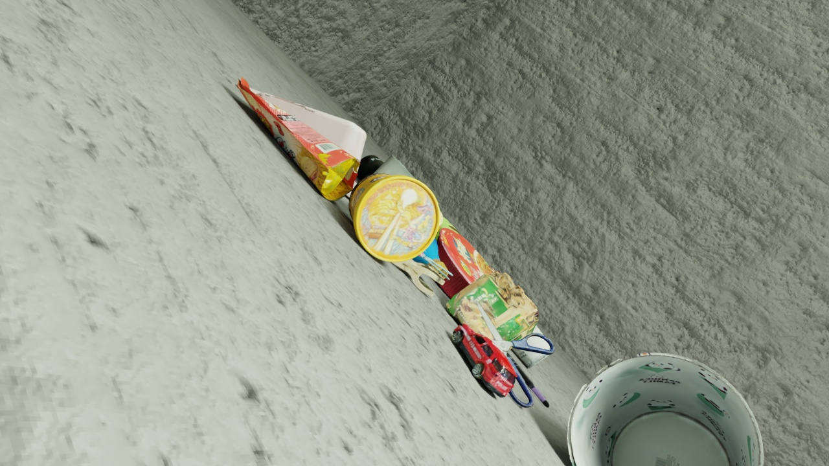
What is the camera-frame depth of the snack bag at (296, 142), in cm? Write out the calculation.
Edges: (240, 78), (343, 197)
True span across the line of sight ~ 23.2 cm
Span in the image = sqrt((343 - 240)**2 + (197 - 78)**2) = 157 px
Focal length ~ 590 px
Distance = focal length * true span / span in the image = 590 * 23.2 / 157 = 87.2 cm
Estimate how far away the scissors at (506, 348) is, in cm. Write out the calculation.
Edges: (478, 301), (515, 402)
True span across the line of sight ~ 15.8 cm
Span in the image = sqrt((515 - 478)**2 + (402 - 301)**2) = 108 px
Distance = focal length * true span / span in the image = 590 * 15.8 / 108 = 86.3 cm
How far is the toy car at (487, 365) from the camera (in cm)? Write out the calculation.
Edges: (454, 329), (512, 388)
True span across the line of sight ~ 10.9 cm
Span in the image = sqrt((512 - 454)**2 + (388 - 329)**2) = 83 px
Distance = focal length * true span / span in the image = 590 * 10.9 / 83 = 77.5 cm
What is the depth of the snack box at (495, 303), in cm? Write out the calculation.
Edges: (469, 284), (522, 338)
True span across the line of sight ~ 12.6 cm
Span in the image = sqrt((522 - 469)**2 + (338 - 284)**2) = 76 px
Distance = focal length * true span / span in the image = 590 * 12.6 / 76 = 97.8 cm
